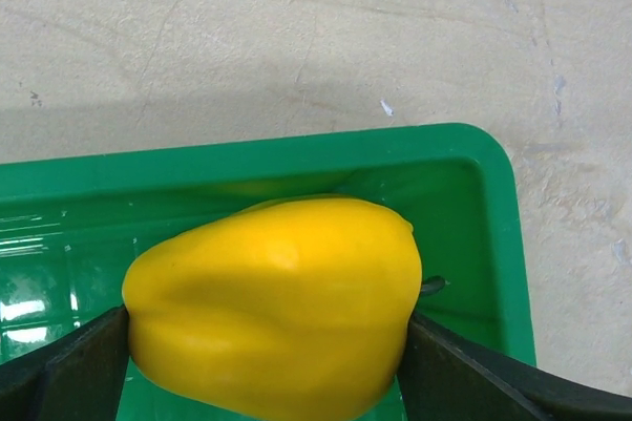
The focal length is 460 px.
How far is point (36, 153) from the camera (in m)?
0.177
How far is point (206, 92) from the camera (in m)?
0.189
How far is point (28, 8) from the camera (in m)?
0.178
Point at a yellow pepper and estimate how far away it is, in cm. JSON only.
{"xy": [270, 298], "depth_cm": 12.1}
